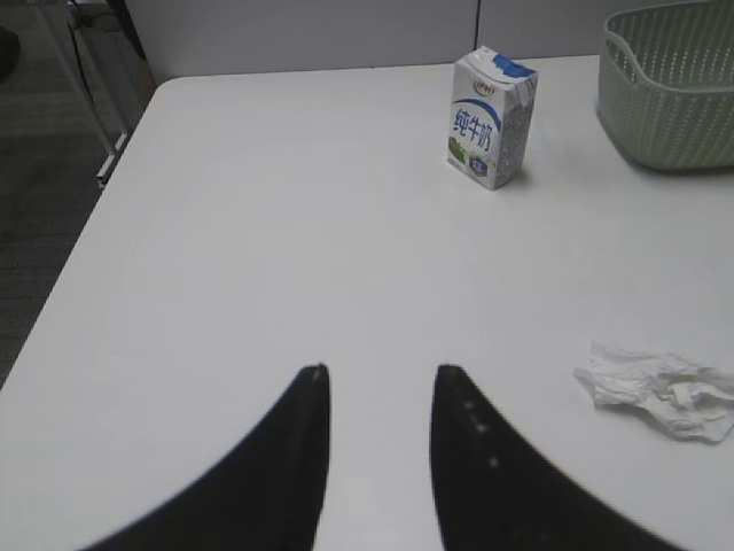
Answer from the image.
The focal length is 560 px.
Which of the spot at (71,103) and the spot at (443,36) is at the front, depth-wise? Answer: In the depth comparison of the spot at (71,103) and the spot at (443,36), the closer one is the spot at (443,36).
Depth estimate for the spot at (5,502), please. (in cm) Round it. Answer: Along the camera's viewing axis, the spot at (5,502) is 35cm out.
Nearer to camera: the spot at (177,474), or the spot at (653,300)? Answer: From the camera's viewpoint, the closer of the spot at (177,474) and the spot at (653,300) is the spot at (177,474).
